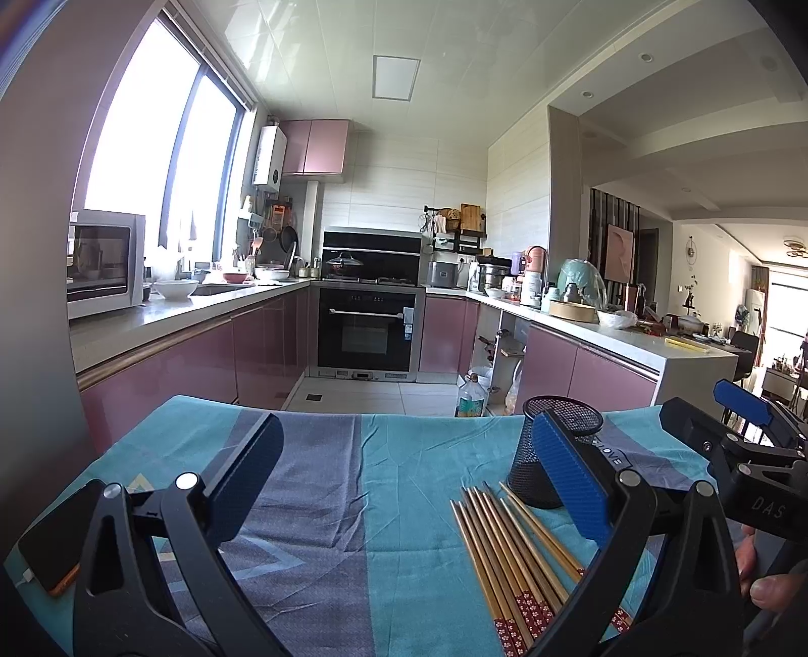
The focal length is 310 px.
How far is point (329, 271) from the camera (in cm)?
245.6
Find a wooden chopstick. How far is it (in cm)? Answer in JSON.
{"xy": [498, 560], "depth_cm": 18.4}
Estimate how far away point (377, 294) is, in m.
2.338
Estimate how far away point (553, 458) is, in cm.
8.9
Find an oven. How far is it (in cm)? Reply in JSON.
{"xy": [368, 327], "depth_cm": 238.1}
